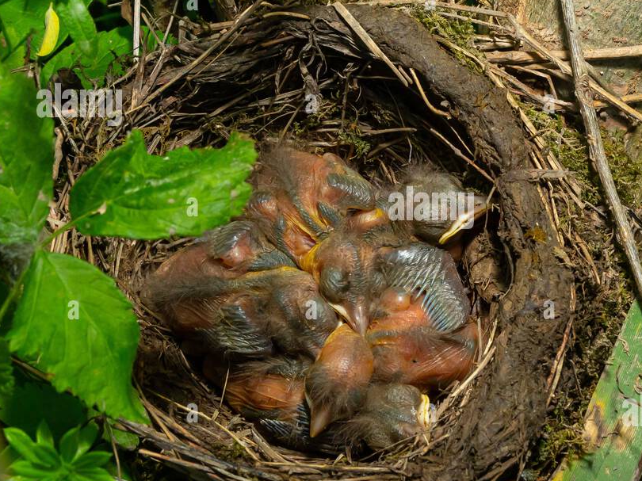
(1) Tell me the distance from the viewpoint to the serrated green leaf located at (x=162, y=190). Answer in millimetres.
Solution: The depth is 228 millimetres.
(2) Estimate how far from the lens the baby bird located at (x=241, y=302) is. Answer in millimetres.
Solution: It's about 308 millimetres away.
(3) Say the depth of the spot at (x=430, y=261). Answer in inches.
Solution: Roughly 12.7 inches from the viewpoint.
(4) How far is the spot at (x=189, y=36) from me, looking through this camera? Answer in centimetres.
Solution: Looks like 31.4 centimetres.
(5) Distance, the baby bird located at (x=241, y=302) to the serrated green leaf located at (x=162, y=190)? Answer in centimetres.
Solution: Just about 8.5 centimetres.
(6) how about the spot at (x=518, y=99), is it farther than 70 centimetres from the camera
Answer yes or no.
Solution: No.
